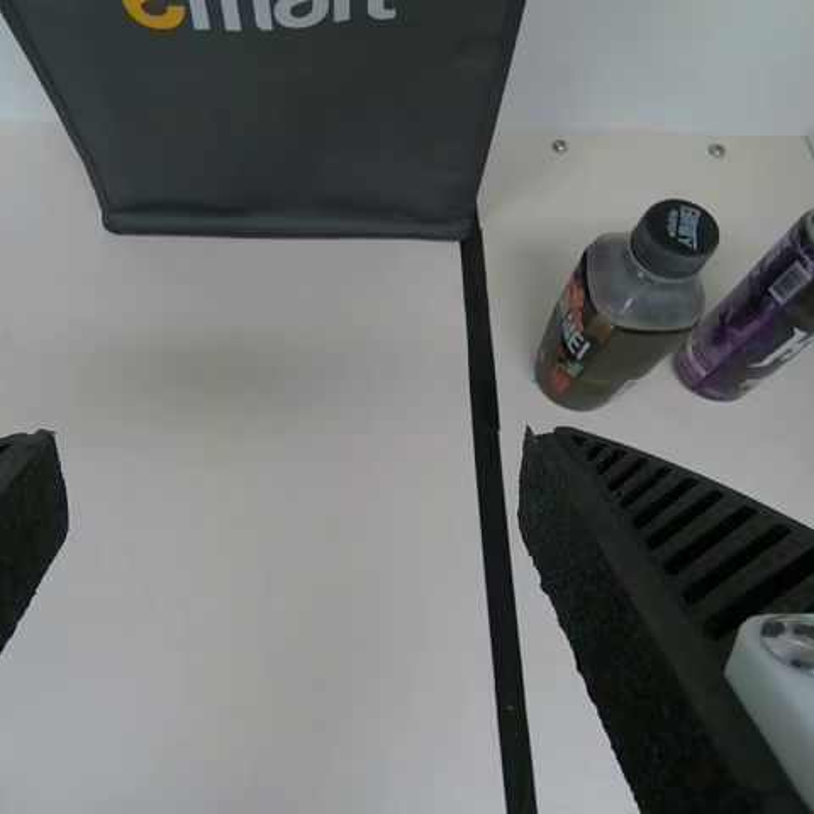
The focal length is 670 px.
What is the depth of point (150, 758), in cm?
38.2
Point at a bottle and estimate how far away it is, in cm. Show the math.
Position in the image: (631, 304)
Edge pixels: (572, 275), (686, 335)
Span in pixels = sqrt((686 - 572)**2 + (335 - 275)**2) = 129 px
Physical span ~ 7.3 cm
Distance = focal length * physical span / span in pixels = 670 * 7.3 / 129 = 37.9 cm
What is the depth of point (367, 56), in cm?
40.5
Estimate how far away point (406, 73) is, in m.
0.416
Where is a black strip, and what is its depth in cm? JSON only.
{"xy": [518, 772], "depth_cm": 38.3}
